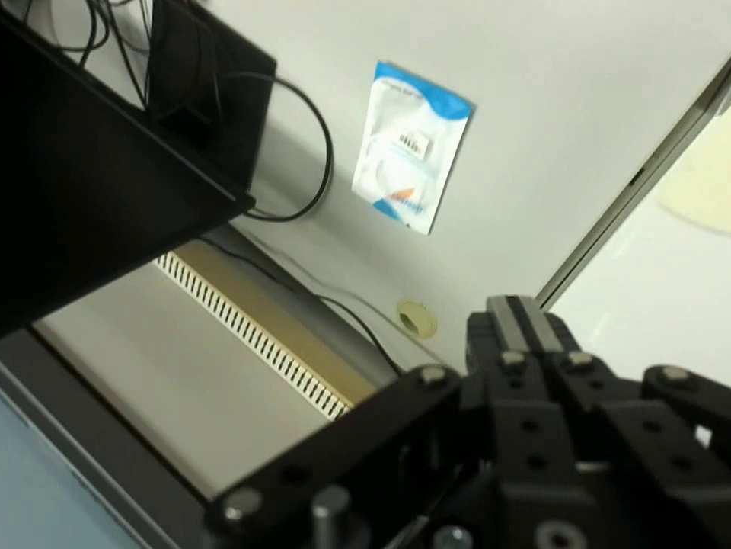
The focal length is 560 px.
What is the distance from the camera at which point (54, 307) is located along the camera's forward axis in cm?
50.6

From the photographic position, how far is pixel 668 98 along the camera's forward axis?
0.475 metres

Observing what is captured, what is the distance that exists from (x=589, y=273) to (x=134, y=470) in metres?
0.600

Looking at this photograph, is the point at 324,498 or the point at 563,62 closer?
the point at 324,498

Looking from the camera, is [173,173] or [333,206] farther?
[333,206]

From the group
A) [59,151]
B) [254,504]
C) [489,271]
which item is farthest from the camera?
[489,271]

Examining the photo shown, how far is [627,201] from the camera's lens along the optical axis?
1.743 feet

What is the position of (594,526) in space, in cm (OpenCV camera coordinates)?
(3.0, 3.3, 7.1)

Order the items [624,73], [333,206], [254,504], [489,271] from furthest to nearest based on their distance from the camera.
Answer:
1. [333,206]
2. [489,271]
3. [624,73]
4. [254,504]

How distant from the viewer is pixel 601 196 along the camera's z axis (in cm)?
55.2

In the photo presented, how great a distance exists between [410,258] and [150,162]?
342mm

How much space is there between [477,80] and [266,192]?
41.1 cm

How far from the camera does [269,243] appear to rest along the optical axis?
93.8 centimetres

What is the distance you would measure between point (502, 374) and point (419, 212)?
600 millimetres

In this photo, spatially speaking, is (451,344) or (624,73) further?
(451,344)

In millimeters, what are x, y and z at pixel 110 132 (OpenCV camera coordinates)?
(-254, -142, 586)

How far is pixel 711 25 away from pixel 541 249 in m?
0.274

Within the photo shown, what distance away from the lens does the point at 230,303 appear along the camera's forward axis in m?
0.858

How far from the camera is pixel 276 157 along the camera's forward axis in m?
0.833

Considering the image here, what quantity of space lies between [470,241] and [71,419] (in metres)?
0.559

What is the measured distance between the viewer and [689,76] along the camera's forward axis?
1.500 ft

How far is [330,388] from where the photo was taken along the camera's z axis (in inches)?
31.28

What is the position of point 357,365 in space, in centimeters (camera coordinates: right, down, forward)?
(-1.1, 14.1, 86.6)
